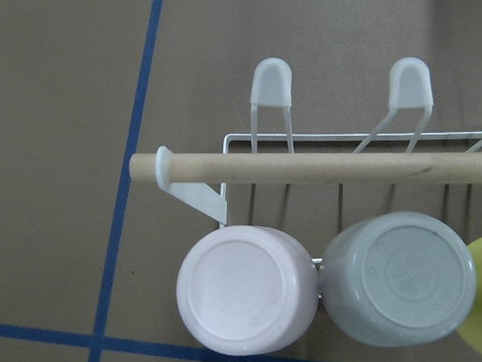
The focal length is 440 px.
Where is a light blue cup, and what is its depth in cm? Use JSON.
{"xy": [398, 279], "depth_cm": 19.2}
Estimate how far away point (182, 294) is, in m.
0.201
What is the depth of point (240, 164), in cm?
19.3
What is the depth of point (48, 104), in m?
0.407
